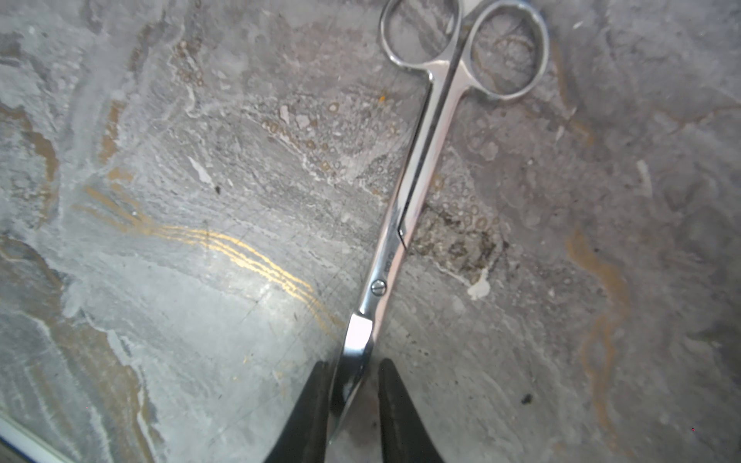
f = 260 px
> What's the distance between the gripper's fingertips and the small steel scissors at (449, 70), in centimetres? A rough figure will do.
11 centimetres
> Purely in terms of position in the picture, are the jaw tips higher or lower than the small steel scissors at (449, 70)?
lower
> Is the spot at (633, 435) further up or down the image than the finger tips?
down
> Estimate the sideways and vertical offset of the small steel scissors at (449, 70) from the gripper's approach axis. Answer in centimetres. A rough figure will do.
right by 4 centimetres and up by 9 centimetres
